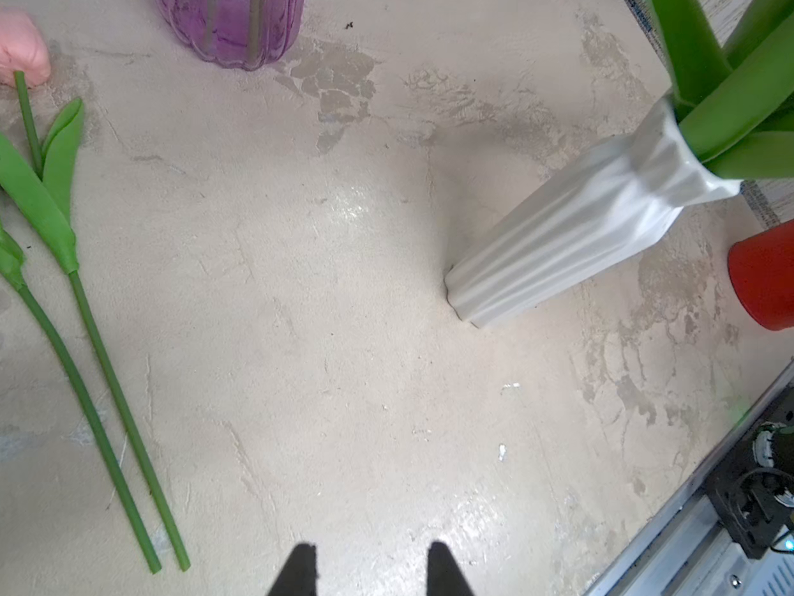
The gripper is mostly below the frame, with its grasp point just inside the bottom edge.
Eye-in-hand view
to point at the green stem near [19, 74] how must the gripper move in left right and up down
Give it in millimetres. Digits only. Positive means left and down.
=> (+213, -96)
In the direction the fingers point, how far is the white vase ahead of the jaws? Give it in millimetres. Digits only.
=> 152
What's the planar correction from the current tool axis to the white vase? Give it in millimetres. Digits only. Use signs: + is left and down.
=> (-115, -40)
